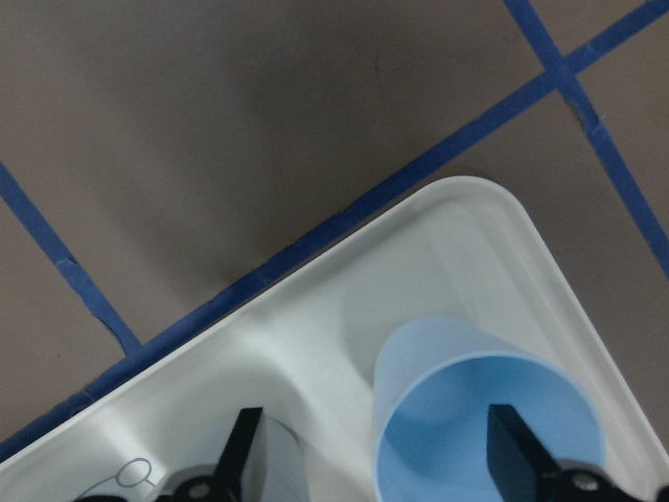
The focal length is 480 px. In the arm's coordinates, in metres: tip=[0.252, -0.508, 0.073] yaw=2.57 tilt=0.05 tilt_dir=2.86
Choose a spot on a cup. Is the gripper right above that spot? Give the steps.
Cup: pixel (444, 418)
Going straight down, the gripper lands at: (375, 426)
Offset right in the image ≈ 0.042 m
Offset up in the image ≈ -0.031 m
Image right, in the arm's axes = (cos(yaw), sin(yaw)) = (cos(2.57), sin(2.57)) = (-0.841, 0.541)
Image up, in the arm's axes = (-sin(yaw), cos(yaw)) = (-0.541, -0.841)
Move = offset right · image right + offset up · image up = 0.042 · (-0.841, 0.541) + (-0.031) · (-0.541, -0.841) = (-0.019, 0.049) m
Target = tip + move = (0.252, -0.508) + (-0.019, 0.049) = (0.233, -0.459) m
Distance to move = √((-0.019)² + 0.049²) = 0.053 m
Lined up (within 0.02 m)? 0.053 ≥ 0.02, so no
